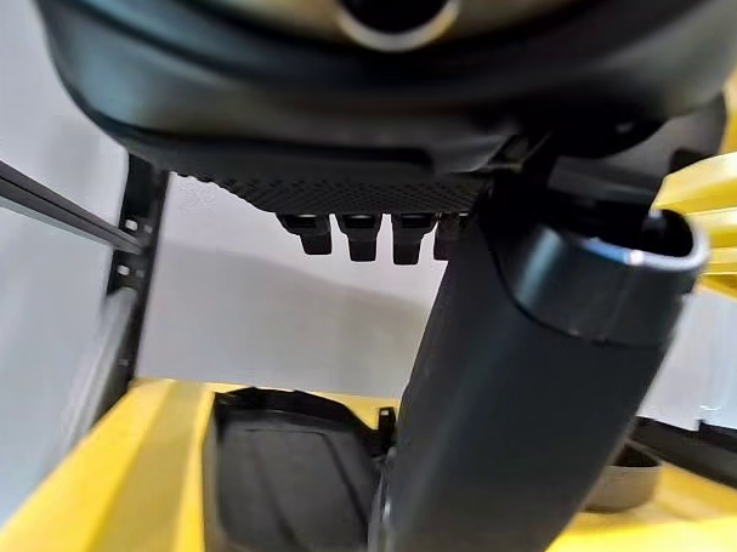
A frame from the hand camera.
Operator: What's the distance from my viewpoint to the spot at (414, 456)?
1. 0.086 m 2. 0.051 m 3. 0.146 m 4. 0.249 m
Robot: 1. 0.086 m
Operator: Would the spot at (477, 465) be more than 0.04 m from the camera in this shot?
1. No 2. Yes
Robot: 2. Yes
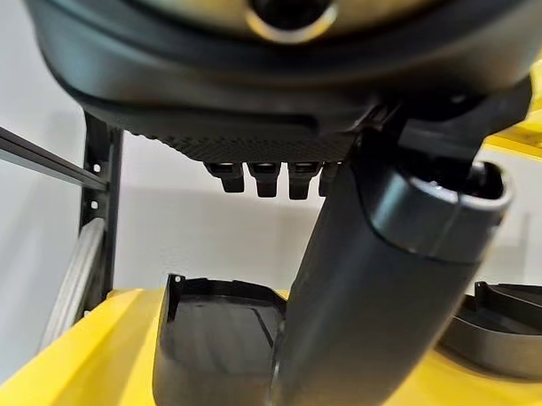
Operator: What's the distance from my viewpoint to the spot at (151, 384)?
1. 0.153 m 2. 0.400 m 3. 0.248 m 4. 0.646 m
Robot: 1. 0.153 m
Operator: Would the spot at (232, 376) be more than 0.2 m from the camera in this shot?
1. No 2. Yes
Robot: 1. No
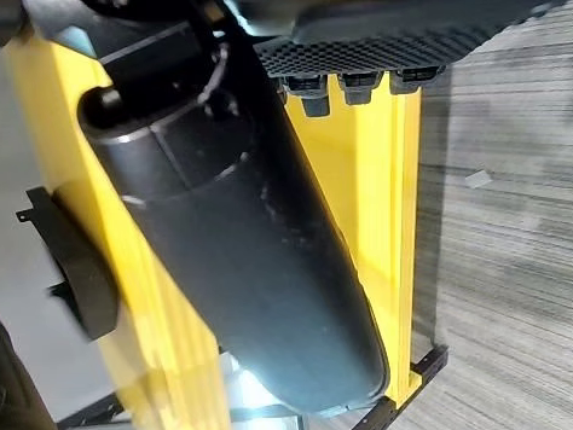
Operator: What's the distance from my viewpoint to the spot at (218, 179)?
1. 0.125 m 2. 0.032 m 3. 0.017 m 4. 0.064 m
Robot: 4. 0.064 m
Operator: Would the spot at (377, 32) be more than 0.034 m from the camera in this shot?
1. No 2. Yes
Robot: 2. Yes
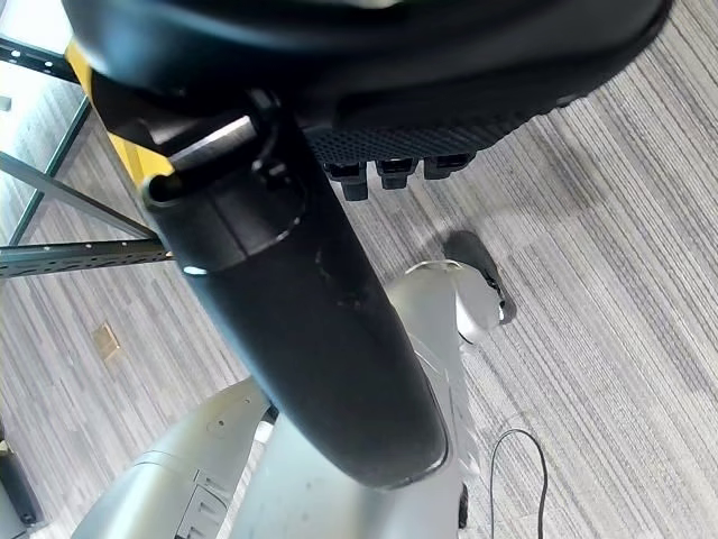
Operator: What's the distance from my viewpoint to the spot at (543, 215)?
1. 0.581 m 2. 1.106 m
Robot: 1. 0.581 m
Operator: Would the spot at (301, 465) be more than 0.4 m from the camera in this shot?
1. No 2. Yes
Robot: 1. No
